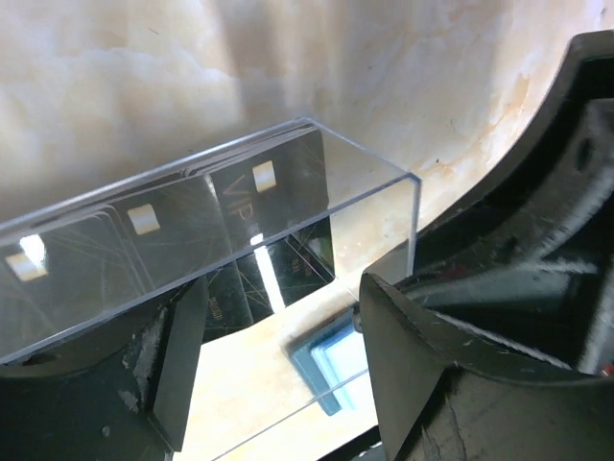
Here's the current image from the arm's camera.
The range from the camera to the spot at pixel column 54, row 359 is 69 millimetres.
Relative to the camera, the spot at pixel column 566, row 40 sits at a depth of 221 millimetres.
Relative to the camera, the spot at pixel column 552, row 229 sits at a depth of 105 millimetres.
The range from the camera to the spot at pixel column 389, row 138 is 201 millimetres.
For the spot at pixel column 199, row 63 versus the spot at pixel column 250, row 414, the deeper object is the spot at pixel column 250, row 414.
The range from the camera to the spot at pixel column 566, row 209 is 100 millimetres.
